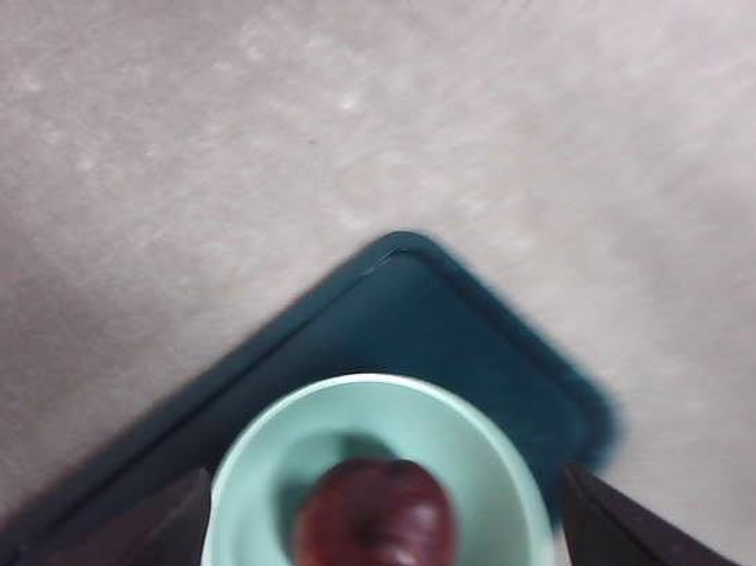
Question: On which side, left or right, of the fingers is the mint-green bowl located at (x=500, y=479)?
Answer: right

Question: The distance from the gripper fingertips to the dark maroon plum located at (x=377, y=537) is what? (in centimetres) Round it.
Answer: 11 cm

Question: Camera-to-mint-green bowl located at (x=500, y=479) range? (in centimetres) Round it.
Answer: 25 cm

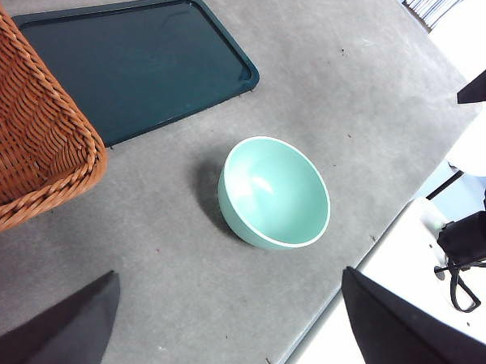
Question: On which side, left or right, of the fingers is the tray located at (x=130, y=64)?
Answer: left

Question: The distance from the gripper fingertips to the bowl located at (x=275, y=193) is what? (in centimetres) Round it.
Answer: 30 cm

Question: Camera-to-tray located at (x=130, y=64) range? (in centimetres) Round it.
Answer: 41 cm

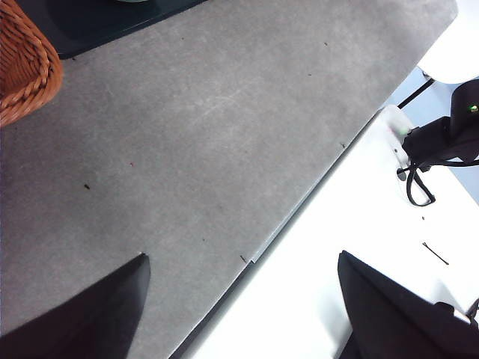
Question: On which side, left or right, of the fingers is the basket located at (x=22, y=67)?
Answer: left

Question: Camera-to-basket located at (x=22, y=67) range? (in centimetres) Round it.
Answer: 25 cm

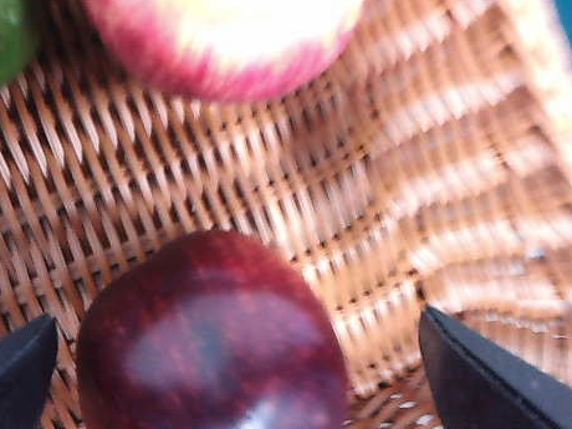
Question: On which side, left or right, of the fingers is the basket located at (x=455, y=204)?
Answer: right

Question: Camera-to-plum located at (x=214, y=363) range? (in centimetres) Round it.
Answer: 11 cm

